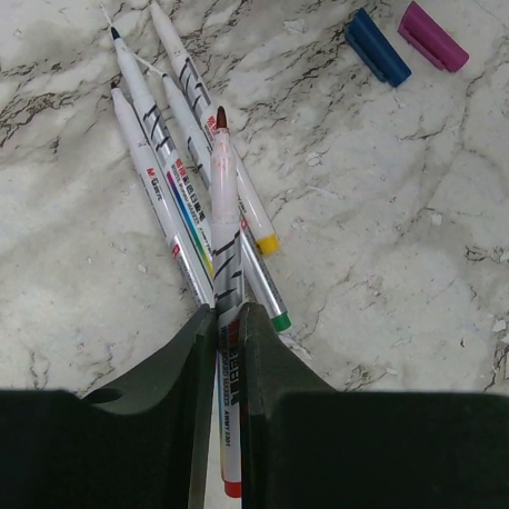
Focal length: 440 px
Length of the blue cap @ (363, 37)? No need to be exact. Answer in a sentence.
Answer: The true length of the blue cap @ (363, 37), not its pixel size, is 0.04 m.
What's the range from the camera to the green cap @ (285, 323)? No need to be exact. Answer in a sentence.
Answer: Along the camera's viewing axis, the green cap @ (285, 323) is 0.20 m out.
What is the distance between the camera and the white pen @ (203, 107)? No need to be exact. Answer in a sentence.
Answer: The white pen @ (203, 107) appears at a camera distance of 0.20 m.
